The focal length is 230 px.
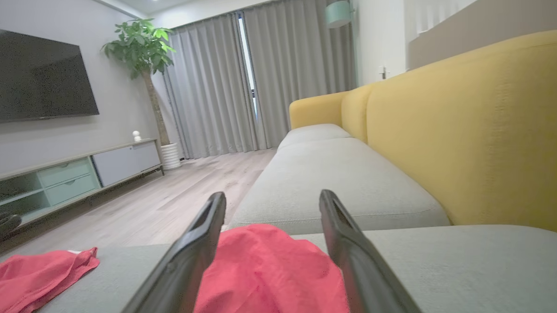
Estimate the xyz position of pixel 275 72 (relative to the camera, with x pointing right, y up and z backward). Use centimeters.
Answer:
(-4.2, 121.8, -352.7)

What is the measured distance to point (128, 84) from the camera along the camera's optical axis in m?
3.030

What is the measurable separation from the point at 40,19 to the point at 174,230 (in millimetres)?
2457

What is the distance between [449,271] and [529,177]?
324 millimetres

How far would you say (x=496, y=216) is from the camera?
0.471 meters

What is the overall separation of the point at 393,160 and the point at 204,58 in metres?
3.445

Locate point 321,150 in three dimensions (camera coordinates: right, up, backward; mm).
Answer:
(213, 27, -1171)

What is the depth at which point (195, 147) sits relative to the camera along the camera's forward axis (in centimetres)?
390.3

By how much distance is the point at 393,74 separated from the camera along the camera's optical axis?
184.3 centimetres

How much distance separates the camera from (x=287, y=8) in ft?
11.038

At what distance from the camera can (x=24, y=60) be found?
5.955ft

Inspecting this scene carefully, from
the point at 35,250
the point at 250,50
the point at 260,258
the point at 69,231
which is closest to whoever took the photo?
the point at 260,258

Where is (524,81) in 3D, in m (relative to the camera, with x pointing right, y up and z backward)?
(0.437, 0.134, -0.420)

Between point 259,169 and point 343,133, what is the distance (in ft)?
3.337

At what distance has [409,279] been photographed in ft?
0.902

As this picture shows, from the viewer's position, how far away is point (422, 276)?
28.0 cm

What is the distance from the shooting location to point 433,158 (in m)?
0.640

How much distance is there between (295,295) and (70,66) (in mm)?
3029

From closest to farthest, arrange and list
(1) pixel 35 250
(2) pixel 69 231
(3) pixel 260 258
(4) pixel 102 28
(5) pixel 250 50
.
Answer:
(3) pixel 260 258, (1) pixel 35 250, (2) pixel 69 231, (4) pixel 102 28, (5) pixel 250 50

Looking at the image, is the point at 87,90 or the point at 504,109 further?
the point at 87,90

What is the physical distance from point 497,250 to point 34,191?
2.419 meters

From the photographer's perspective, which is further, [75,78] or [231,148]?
[231,148]

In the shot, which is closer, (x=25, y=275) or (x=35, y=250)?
(x=25, y=275)
